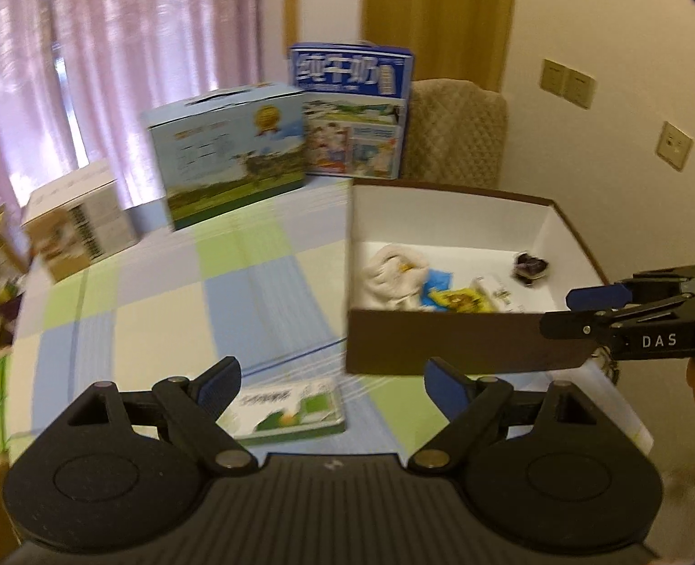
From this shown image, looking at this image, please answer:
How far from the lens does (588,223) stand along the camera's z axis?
2.473 ft

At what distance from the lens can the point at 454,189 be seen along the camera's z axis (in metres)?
0.477

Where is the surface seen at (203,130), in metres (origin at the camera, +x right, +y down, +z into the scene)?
(-0.225, -0.241, 0.460)

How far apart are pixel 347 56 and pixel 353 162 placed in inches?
8.83

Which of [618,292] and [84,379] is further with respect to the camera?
[84,379]

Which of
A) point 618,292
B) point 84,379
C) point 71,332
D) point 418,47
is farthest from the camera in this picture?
point 418,47

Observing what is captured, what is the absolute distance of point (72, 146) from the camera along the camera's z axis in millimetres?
971

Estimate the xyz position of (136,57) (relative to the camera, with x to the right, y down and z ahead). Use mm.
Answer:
(-832, -904, 931)

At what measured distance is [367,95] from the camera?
566 millimetres

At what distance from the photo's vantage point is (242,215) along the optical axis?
58.6 centimetres

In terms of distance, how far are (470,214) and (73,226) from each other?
642 millimetres

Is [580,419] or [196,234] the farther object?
[196,234]

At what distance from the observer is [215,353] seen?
0.387m

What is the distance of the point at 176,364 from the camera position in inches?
14.56

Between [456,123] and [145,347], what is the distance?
2.787ft

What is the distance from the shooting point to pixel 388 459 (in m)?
0.061

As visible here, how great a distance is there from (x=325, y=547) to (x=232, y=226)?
1.888 ft

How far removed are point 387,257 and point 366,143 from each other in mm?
329

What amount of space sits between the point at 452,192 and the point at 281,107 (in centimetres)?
31.6

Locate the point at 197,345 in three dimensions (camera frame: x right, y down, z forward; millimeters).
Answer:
(-188, 79, 393)

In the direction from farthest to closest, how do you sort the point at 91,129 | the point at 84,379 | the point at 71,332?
1. the point at 91,129
2. the point at 71,332
3. the point at 84,379

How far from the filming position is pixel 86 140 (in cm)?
101.2

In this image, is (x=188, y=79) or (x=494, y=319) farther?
(x=188, y=79)
